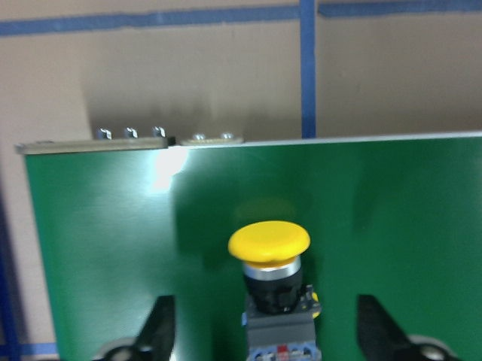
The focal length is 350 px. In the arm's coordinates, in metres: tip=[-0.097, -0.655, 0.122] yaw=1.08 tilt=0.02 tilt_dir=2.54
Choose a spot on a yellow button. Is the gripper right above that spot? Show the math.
Yellow button: pixel (268, 244)
Spot straight below the gripper: (268, 295)
Offset right in the picture: about 0.000 m
Offset up in the picture: about 0.026 m
Picture right, in the arm's axes = (cos(yaw), sin(yaw)) = (cos(1.08), sin(1.08)) = (0.471, 0.882)
Picture up, in the arm's axes = (-sin(yaw), cos(yaw)) = (-0.882, 0.471)
Move = offset right * picture right + offset up * picture up = 0.000 * (0.471, 0.882) + 0.026 * (-0.882, 0.471) = (-0.023, 0.012) m
Target = tip + move = (-0.097, -0.655) + (-0.023, 0.012) = (-0.120, -0.643) m
Distance to move = sqrt((-0.023)^2 + 0.012^2) = 0.026 m
Lined up (within 0.02 m)? 0.026 >= 0.02, so no
